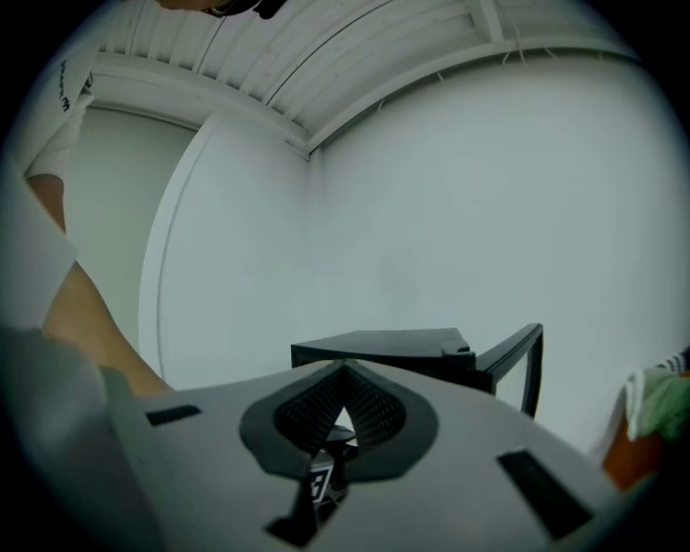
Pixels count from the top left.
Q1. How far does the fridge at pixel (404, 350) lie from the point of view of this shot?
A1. The camera is 0.266 meters from the fridge at pixel (404, 350).

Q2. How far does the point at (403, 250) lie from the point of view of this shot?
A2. The camera is 0.845 meters from the point at (403, 250).

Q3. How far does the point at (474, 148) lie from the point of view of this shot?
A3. The camera is 0.621 meters from the point at (474, 148).

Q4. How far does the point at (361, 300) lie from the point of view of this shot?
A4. The camera is 0.961 meters from the point at (361, 300).

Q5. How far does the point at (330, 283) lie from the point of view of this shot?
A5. The camera is 1.118 meters from the point at (330, 283).

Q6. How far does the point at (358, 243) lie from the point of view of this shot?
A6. The camera is 1.023 meters from the point at (358, 243).

